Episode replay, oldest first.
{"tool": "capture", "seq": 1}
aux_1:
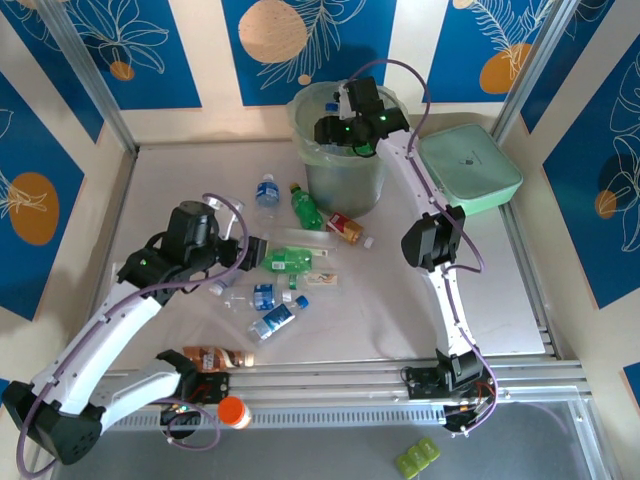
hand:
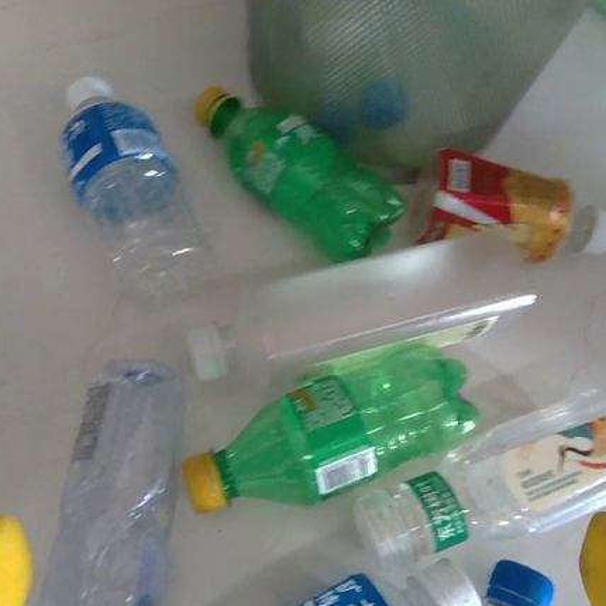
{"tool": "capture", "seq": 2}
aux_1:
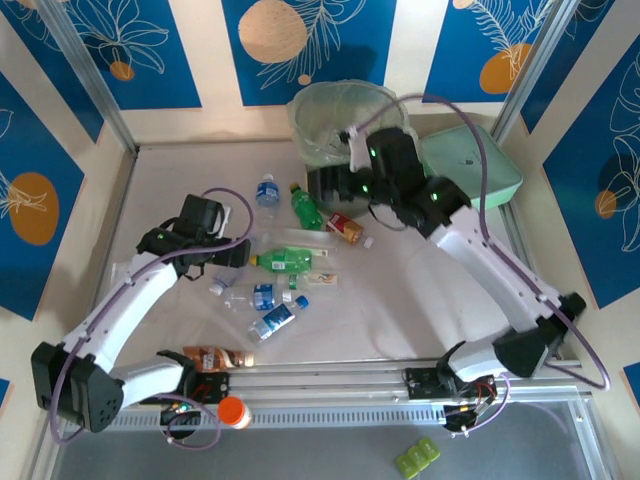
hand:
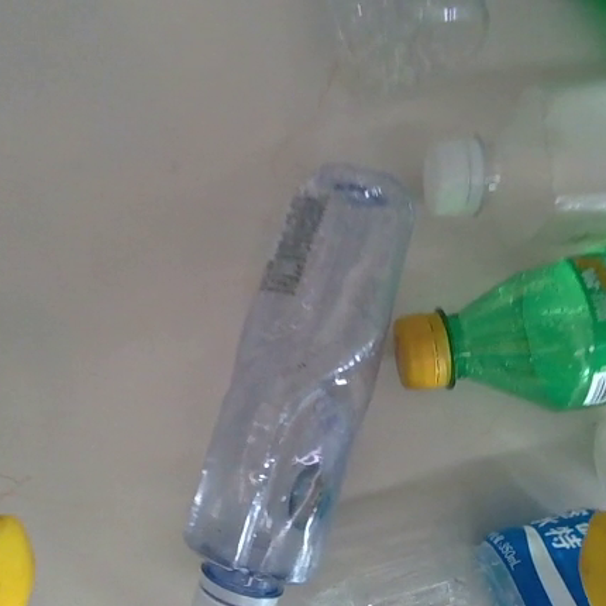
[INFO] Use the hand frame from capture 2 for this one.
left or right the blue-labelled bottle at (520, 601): right
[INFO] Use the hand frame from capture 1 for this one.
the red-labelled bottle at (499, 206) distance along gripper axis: 27.9 cm
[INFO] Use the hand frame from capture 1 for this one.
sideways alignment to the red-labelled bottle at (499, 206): 12.4 cm right
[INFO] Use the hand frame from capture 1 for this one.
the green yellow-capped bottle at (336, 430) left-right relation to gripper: right
